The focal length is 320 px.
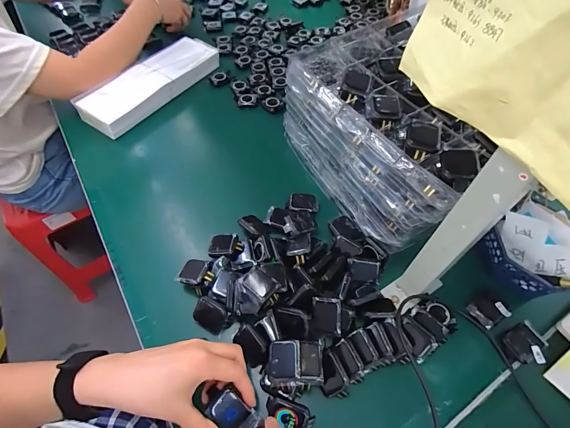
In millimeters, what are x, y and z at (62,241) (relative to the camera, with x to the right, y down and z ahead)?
(-902, 111, 1301)

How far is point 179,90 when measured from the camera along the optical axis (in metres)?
0.687

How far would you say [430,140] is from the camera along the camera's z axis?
35.7cm

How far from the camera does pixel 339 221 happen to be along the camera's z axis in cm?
48.9

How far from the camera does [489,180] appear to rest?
242 mm

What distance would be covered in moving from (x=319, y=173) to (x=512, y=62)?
347 mm

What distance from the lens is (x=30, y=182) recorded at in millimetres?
786

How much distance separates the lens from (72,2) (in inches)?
36.62

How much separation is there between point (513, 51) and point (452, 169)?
0.165 meters

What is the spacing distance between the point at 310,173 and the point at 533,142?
37.1 centimetres

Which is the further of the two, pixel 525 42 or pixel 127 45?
pixel 127 45

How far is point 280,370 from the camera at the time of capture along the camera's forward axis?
34.1cm

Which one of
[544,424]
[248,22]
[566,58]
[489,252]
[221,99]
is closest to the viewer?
[566,58]

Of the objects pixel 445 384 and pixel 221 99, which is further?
pixel 221 99

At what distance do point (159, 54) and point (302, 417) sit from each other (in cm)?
74.9

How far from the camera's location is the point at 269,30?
0.829 metres

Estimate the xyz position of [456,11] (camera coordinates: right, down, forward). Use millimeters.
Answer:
(109, -128, 204)

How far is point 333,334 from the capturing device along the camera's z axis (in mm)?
394

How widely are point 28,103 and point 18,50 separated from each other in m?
0.179

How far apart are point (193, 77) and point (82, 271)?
2.622ft

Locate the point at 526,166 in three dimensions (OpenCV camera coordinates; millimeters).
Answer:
(160, -31, 212)

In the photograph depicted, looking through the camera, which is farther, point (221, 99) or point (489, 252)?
point (221, 99)

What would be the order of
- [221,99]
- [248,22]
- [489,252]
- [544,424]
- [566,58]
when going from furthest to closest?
[248,22] > [221,99] > [489,252] > [544,424] > [566,58]
